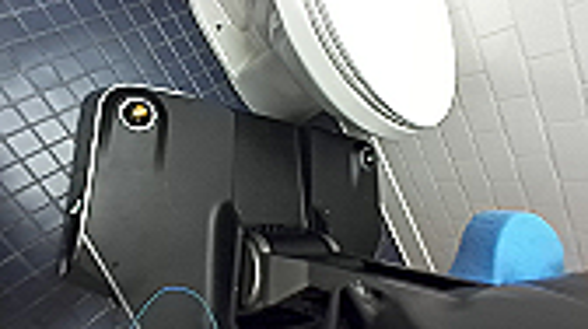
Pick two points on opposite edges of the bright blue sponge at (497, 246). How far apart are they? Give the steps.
True size ≈ 13.9 cm
Opposite edges: (460, 246), (561, 246)
Apparent size = 561 - 460 = 101 px
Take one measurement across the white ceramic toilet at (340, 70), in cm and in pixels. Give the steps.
True size ≈ 57.5 cm
Opposite edges: (229, 70), (453, 70)
Apparent size = 453 - 229 = 224 px
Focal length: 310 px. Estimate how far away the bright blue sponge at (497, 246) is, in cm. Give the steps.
Depth = focal length × true size / apparent size = 310 × 13.9 / 101 = 42.7 cm
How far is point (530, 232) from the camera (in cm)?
43.4
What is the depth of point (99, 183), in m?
0.458
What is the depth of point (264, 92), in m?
0.847
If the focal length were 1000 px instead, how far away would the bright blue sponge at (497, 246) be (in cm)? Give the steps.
Depth = focal length × true size / apparent size = 1000 × 13.9 / 101 = 137.6 cm
